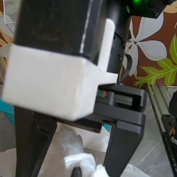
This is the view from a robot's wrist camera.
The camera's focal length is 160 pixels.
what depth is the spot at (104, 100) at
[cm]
Approximately 12.5 cm.
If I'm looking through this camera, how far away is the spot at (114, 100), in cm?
Approximately 12.9 cm.
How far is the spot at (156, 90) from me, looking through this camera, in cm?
Approximately 70.5 cm.
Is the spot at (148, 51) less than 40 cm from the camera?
No.
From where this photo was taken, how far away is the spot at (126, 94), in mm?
Approximately 130 mm.
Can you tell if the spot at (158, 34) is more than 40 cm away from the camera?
Yes.
